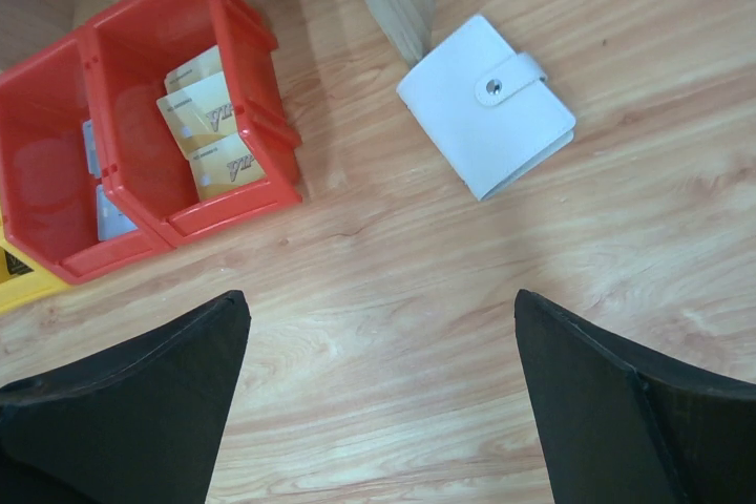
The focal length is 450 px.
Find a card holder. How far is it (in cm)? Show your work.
Position in the image: (495, 120)
Edge pixels: (436, 144), (539, 65)
Apparent size = √((539 - 436)² + (144 - 65)²) = 130 px
True size ≈ 8.2 cm
Distance = focal length · true size / apparent size = 450 · 8.2 / 130 = 28.4 cm
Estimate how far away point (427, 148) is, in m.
0.33
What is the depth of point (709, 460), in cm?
6.1
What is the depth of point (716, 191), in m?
0.27
